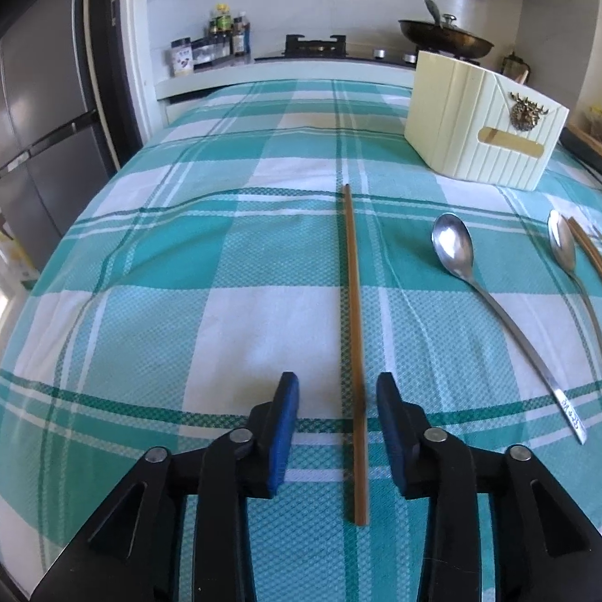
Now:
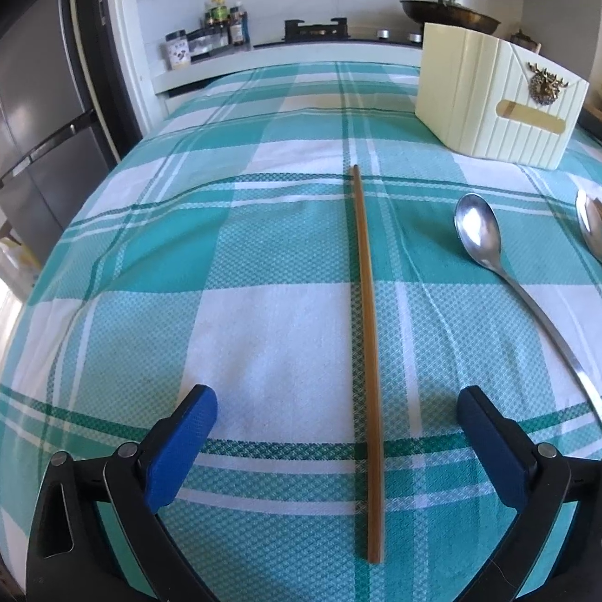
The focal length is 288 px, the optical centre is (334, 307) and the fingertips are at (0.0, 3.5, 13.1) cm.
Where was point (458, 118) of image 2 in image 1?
[443, 143]
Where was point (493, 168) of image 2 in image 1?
[472, 189]
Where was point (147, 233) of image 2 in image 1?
[155, 235]
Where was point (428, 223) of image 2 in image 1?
[409, 238]
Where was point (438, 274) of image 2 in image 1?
[415, 282]
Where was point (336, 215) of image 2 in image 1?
[328, 228]
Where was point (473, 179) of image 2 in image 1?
[453, 199]
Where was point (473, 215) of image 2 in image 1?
[449, 232]
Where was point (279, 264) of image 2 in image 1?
[279, 269]
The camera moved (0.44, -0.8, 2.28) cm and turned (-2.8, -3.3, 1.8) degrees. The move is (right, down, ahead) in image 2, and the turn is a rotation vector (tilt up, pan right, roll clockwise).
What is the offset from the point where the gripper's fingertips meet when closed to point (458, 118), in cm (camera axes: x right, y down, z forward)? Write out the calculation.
In image 1: (443, 143)
Lens distortion: too large to triangulate
Depth by eye ≈ 19.9 cm
Right of the camera ≈ 11.1 cm
Down from the camera ≈ -16.9 cm
Offset = (right, down, depth) - fingertips = (11.1, -16.9, 19.9) - (0.0, 3.5, 13.1) = (11.1, -20.4, 6.8) cm
Is that point where the fingertips would close? no
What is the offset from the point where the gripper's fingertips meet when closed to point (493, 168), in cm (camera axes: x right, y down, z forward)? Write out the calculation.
In image 1: (472, 189)
Lens distortion: too large to triangulate
Depth by eye ≈ 21.2 cm
Right of the camera ≈ 14.6 cm
Down from the camera ≈ -12.8 cm
Offset = (right, down, depth) - fingertips = (14.6, -12.8, 21.2) - (0.0, 3.5, 13.1) = (14.6, -16.3, 8.1) cm
Is that point where the fingertips would close? no
